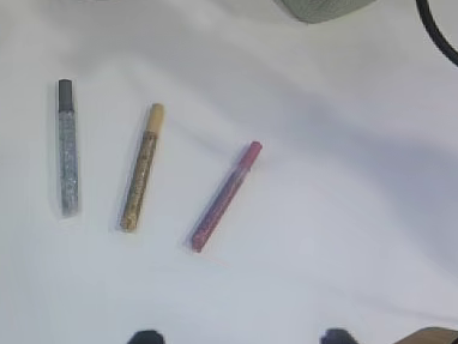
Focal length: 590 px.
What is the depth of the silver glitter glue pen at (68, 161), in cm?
55.1
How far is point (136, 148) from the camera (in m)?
0.55
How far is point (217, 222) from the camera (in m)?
0.54
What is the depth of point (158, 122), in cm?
55.3
